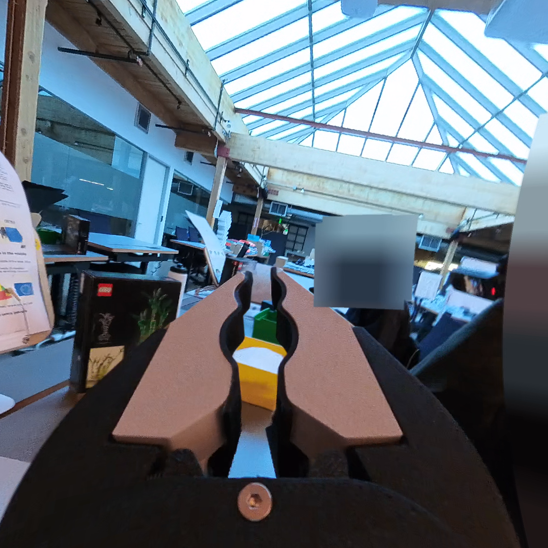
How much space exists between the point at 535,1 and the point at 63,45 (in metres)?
5.25

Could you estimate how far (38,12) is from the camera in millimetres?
2597

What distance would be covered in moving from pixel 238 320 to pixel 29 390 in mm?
695

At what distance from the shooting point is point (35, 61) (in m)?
2.63

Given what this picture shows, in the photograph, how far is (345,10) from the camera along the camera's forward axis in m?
2.30

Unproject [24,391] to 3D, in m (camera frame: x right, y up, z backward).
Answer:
(-0.498, -0.238, -0.544)

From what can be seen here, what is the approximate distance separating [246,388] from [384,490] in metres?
0.70

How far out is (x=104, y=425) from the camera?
62 millimetres

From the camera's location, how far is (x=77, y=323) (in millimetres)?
561

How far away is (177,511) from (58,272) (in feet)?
8.09

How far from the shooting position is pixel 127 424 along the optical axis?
6.3 centimetres

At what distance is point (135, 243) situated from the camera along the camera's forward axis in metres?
3.06

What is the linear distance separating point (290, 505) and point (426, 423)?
0.04 m

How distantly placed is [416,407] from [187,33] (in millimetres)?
6007

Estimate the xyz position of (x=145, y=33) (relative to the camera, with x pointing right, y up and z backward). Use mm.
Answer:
(-1602, 2927, -3864)

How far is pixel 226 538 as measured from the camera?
0.04m

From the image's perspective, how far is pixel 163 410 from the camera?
2.59 inches

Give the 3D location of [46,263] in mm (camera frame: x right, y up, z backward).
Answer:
(-1495, 51, -1871)
